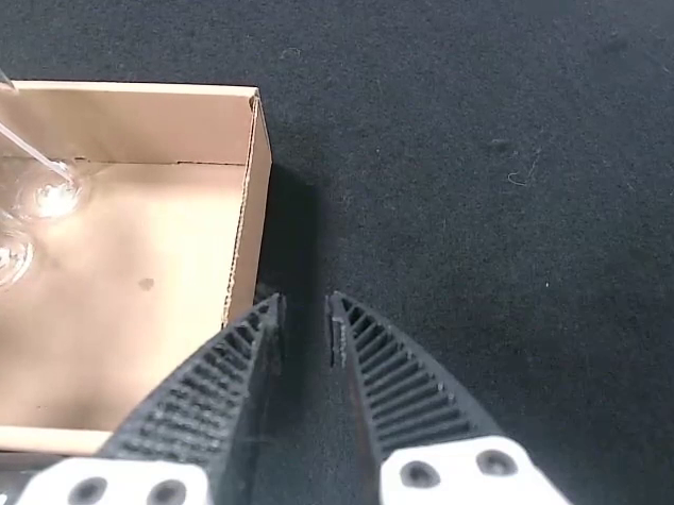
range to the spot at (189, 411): 91 millimeters
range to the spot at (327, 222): 240 millimeters
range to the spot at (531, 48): 285 millimeters
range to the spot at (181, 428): 88 millimeters
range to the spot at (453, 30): 294 millimeters
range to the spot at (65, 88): 210 millimeters
